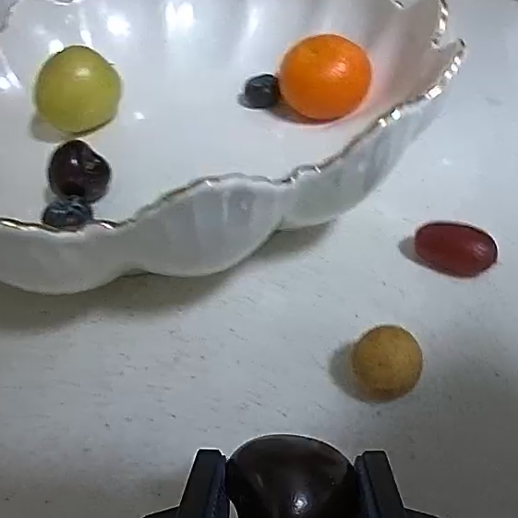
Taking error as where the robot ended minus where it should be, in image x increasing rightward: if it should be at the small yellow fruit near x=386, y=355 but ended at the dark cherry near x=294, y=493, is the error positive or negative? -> Negative
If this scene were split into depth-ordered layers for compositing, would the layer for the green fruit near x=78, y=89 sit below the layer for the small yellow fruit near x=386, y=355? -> Yes
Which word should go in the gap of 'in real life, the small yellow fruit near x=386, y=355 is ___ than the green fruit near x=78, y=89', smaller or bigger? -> Smaller
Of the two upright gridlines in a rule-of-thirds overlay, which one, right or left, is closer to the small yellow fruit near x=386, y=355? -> Right
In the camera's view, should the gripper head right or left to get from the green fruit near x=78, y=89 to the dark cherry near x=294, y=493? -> Right
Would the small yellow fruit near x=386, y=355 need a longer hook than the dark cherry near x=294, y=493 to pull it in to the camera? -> Yes
